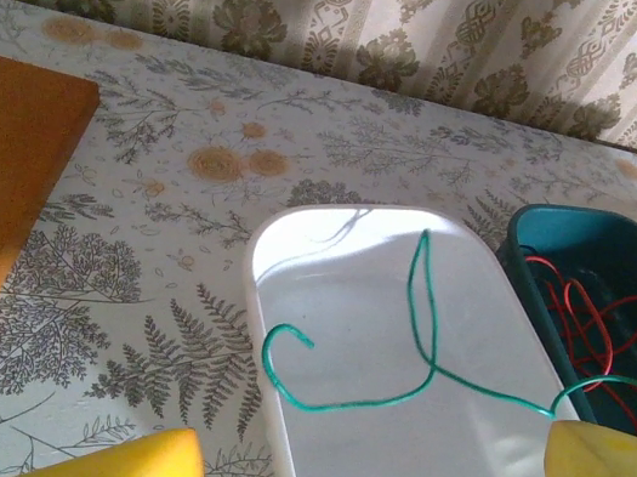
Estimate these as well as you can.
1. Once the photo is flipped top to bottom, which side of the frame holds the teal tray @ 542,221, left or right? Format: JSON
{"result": "right"}
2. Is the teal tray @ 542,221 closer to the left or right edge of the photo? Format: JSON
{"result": "right"}
